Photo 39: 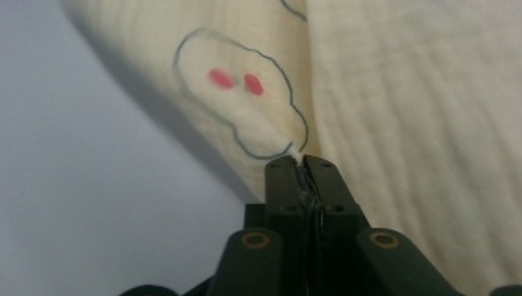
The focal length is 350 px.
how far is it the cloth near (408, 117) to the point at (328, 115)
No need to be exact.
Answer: 3 cm
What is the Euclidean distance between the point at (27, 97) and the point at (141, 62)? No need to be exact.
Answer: 5 cm
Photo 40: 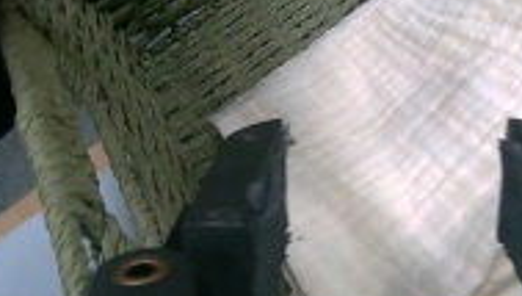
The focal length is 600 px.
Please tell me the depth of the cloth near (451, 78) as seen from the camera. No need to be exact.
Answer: 22 cm
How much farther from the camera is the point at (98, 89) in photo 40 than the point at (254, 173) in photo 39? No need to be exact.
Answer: 11 cm
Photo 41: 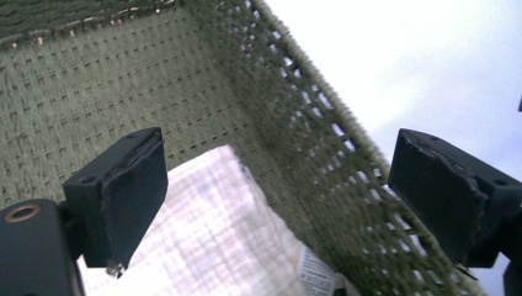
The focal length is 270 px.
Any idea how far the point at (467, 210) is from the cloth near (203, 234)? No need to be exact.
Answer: 16 cm
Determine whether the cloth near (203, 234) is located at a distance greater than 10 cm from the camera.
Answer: yes
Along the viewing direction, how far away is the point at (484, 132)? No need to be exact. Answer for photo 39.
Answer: 13 cm
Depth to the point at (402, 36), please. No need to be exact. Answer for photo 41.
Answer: 33 cm
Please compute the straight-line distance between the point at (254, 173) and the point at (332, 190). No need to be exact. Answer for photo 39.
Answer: 4 cm
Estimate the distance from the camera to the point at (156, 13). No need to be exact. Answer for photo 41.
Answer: 30 cm
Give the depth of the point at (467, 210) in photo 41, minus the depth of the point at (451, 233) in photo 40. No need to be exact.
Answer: -13 cm
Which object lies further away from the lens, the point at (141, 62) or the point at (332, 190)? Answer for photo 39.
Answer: the point at (141, 62)
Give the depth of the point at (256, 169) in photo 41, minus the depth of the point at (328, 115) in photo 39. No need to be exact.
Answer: 8 cm
